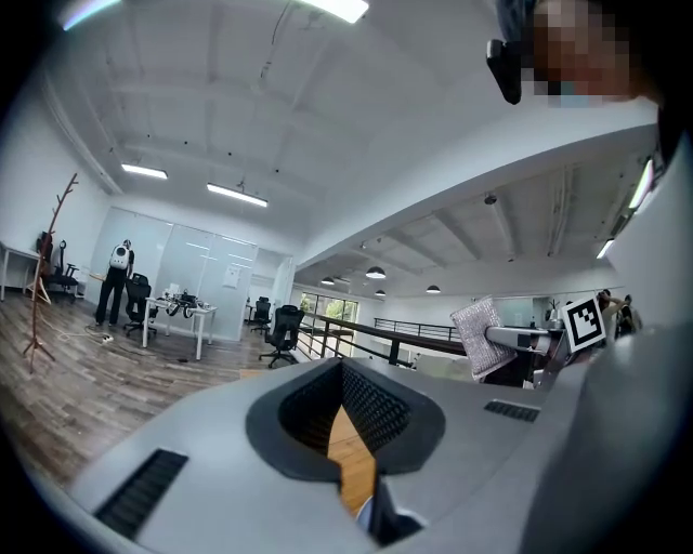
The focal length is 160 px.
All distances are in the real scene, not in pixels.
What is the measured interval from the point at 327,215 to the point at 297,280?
3.80m

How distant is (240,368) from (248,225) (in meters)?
3.25

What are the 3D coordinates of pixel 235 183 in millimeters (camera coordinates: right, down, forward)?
(-2592, -2271, 3164)

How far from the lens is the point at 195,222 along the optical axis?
2940mm

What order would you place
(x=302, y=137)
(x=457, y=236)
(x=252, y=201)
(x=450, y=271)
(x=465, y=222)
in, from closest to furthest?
(x=302, y=137), (x=252, y=201), (x=465, y=222), (x=457, y=236), (x=450, y=271)

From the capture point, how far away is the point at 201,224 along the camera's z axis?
119.23 inches

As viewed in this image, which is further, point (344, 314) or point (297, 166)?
point (344, 314)

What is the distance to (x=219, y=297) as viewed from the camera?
10.350 ft

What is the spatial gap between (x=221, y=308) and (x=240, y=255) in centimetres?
132.1

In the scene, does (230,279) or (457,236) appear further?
(457,236)

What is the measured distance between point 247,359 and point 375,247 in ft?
16.09

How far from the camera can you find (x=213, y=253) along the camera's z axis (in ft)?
10.38

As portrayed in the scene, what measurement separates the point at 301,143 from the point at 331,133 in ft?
1.92

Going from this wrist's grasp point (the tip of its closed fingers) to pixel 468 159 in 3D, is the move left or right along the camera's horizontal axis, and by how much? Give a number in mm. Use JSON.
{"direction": "right", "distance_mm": 998}

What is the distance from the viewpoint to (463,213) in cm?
332.4

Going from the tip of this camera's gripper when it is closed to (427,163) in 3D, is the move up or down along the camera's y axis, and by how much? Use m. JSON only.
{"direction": "up", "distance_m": 1.186}

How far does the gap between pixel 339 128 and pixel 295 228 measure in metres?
2.79

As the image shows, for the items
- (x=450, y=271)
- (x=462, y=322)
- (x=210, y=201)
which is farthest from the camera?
(x=450, y=271)

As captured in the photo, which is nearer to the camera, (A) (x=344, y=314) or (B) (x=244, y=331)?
(B) (x=244, y=331)

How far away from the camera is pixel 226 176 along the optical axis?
2940mm

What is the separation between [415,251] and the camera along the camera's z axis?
5.29 metres

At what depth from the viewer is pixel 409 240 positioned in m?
4.95

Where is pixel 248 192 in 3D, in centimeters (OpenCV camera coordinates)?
(-239.2, -216.3, 348.3)

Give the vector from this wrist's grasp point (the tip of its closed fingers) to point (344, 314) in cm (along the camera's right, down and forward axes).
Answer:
(4.2, 149.8, 667.1)

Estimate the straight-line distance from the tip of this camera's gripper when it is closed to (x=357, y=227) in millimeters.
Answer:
2173

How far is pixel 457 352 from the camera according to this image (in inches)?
33.09

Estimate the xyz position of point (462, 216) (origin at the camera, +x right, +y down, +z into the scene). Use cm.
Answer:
(300.8, -154.1, 343.7)
